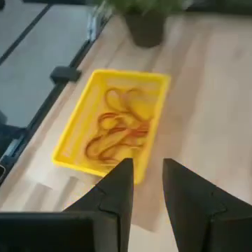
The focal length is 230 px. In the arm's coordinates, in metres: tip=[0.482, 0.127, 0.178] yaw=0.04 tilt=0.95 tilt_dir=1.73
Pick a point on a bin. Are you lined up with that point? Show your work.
Bin: pixel (111, 122)
Where the gripper would land, going straight down: (163, 230)
Offset right in the image: about -0.065 m
Offset up in the image: about 0.152 m
Image right, in the arm's axes = (cos(yaw), sin(yaw)) = (cos(0.04), sin(0.04)) = (0.999, 0.040)
Image up, in the arm's axes = (-sin(yaw), cos(yaw)) = (-0.040, 0.999)
Move = offset right * image right + offset up * image up = -0.065 * (0.999, 0.040) + 0.152 * (-0.040, 0.999) = (-0.071, 0.149) m
Goal = tip + move = (0.482, 0.127) + (-0.071, 0.149) = (0.411, 0.276) m
Length of the move = sqrt((-0.071)^2 + 0.149^2) = 0.165 m
Lined up (within 0.02 m)? 0.165 >= 0.02, so no
